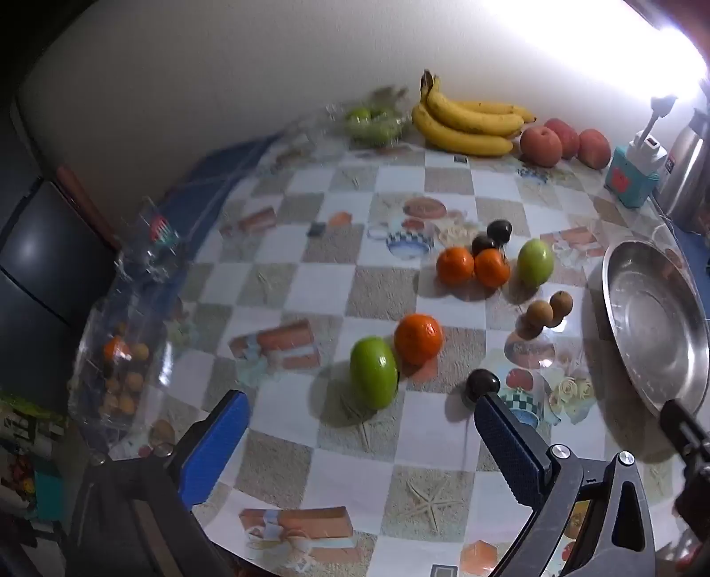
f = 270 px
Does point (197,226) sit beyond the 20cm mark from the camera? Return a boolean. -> True
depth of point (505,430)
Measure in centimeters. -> 7.8
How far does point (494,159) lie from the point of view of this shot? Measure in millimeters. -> 330
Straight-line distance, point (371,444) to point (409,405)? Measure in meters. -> 0.045
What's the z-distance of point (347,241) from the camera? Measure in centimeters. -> 29.4
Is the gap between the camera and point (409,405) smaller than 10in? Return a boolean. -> True
